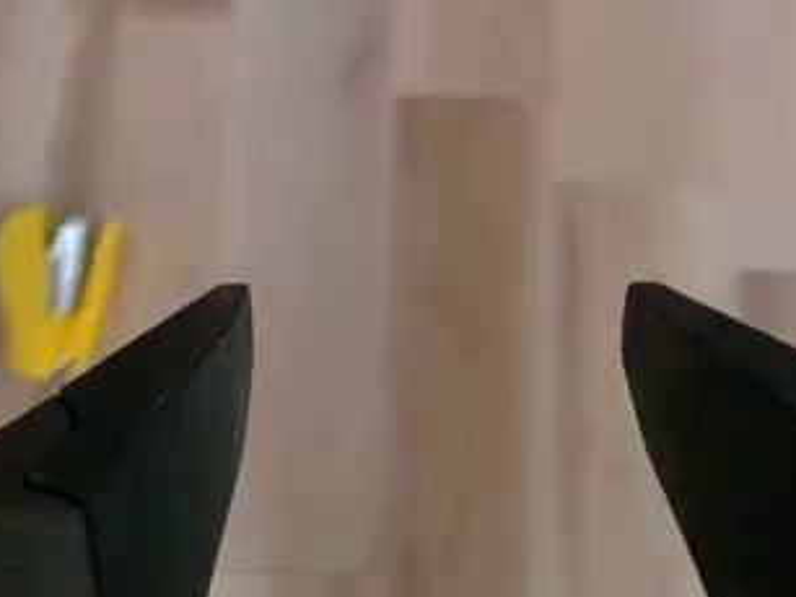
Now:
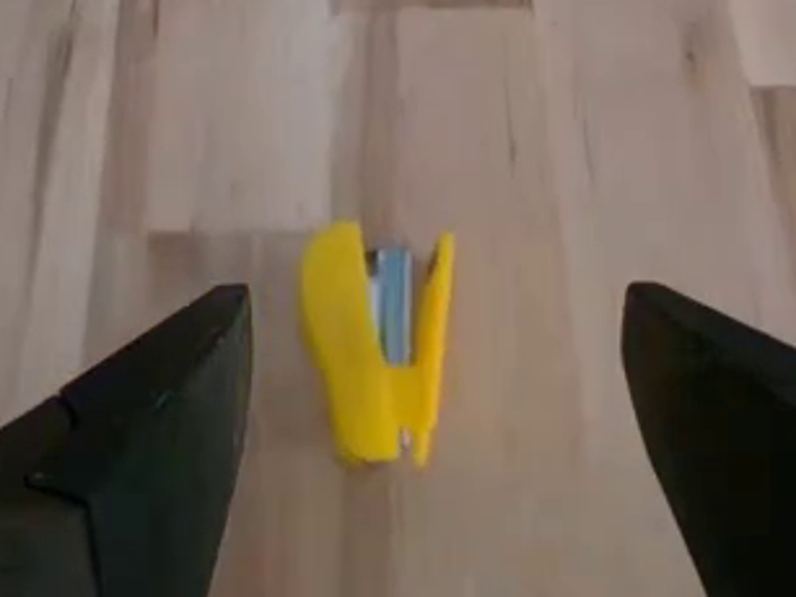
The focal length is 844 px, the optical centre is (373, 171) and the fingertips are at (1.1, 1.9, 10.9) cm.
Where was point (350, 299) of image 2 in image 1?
[31, 262]
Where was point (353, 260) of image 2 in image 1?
[35, 235]
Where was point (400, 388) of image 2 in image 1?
[62, 327]
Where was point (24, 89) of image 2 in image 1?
out of view
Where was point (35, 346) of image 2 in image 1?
out of view
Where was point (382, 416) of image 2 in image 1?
[45, 347]
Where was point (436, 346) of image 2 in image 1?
[96, 297]
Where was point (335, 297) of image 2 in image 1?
[20, 259]
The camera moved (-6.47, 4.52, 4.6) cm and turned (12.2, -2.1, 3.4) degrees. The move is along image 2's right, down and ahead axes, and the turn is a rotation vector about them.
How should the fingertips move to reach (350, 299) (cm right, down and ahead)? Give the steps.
Same point in image 1: (31, 262)
Lens distortion: small
With the camera's turn undone = (31, 262) rotated by (-12.2, 2.1, -3.4) degrees = (62, 469)
Disparity in x = 62 − 350 = -288 px
Pixels from centre = 62 − 373 = -311 px
Depth = (focal length × move right − pixels from centre × move ahead) / disparity = (844 × (-6.47) − (-311) × 4.6) / (-288) = (-5460.68 − (-1430.6)) / (-288) = -4030.08 / (-288) = 14.0 cm
Right of the camera = (x − centre x) × depth / focal length = (350 − 373) × 14.0 / 844 = -0.4 cm
Down from the camera = (y − centre y) × depth / focal length = (299 − 171) × 14.0 / 844 = 2.1 cm
From the fingertips = (right, down, depth) − fingertips = (-0.4, 2.1, 14.0) − (1.1, 1.9, 10.9) = (-1.5, 0.2, 3.1) cm
Between the fingers? no
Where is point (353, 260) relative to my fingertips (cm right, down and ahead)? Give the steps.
Same point in image 1: (35, 235)
Lens distortion: small
With the camera's turn undone = (35, 235) rotated by (-12.2, 2.1, -3.4) degrees = (67, 439)
Disparity in x = 67 − 353 = -286 px
Pixels from centre = 67 − 373 = -306 px
Depth = (focal length × move right − pixels from centre × move ahead) / disparity = (844 × (-6.47) − (-306) × 4.6) / (-286) = (-5460.68 − (-1407.6)) / (-286) = -4053.08 / (-286) = 14.2 cm
Right of the camera = (x − centre x) × depth / focal length = (353 − 373) × 14.2 / 844 = -0.3 cm
Down from the camera = (y − centre y) × depth / focal length = (260 − 171) × 14.2 / 844 = 1.5 cm
From the fingertips = (right, down, depth) − fingertips = (-0.3, 1.5, 14.2) − (1.1, 1.9, 10.9) = (-1.4, -0.4, 3.3) cm
Between the fingers? no
